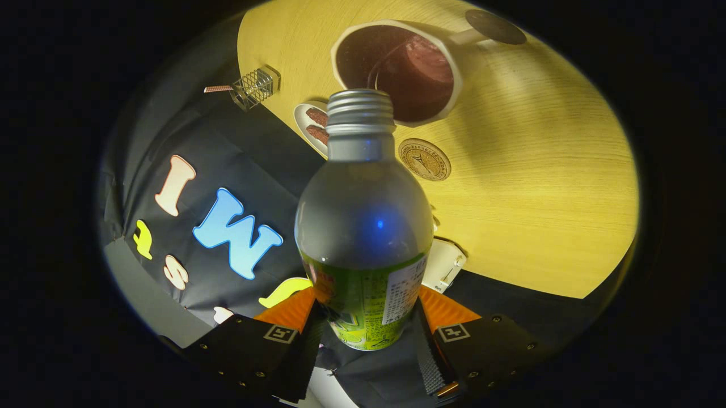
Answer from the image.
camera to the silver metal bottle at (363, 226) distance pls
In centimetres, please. 6.8
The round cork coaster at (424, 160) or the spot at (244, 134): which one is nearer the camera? round cork coaster at (424, 160)
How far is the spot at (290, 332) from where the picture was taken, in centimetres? 6.6
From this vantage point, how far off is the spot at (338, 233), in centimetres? 6.8
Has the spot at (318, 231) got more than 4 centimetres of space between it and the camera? yep
